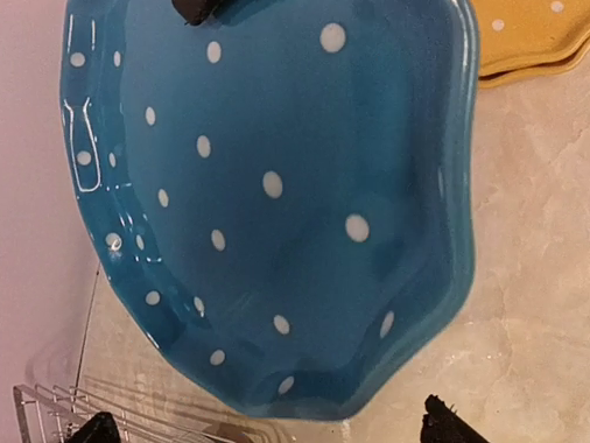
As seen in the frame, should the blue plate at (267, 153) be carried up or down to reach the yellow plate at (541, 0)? up
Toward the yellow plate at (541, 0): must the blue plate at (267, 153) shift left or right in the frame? right
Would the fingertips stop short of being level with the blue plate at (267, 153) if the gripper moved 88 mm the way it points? nope
